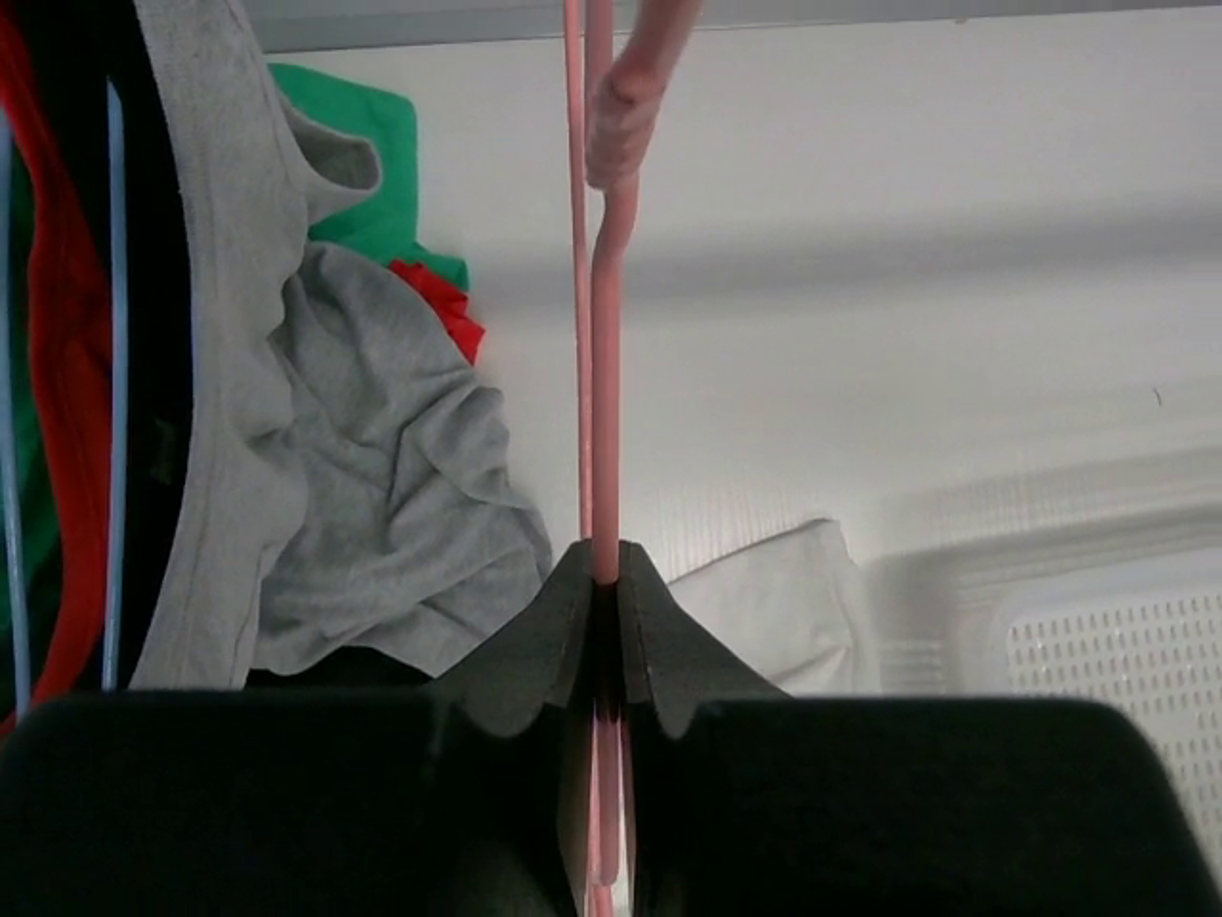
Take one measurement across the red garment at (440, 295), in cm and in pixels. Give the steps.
Physical span ≈ 6.2 cm
Edges: (413, 264), (480, 343)
Span in the image = √((480 − 413)² + (343 − 264)²) = 104 px
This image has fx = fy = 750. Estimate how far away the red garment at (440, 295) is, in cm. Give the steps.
Depth = focal length × physical span / span in the image = 750 × 6.2 / 104 = 44.7 cm
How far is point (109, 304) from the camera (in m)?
0.232
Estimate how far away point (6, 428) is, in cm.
22.1
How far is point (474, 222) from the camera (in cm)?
50.4
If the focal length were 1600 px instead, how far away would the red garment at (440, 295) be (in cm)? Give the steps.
Depth = focal length × physical span / span in the image = 1600 × 6.2 / 104 = 95.4 cm
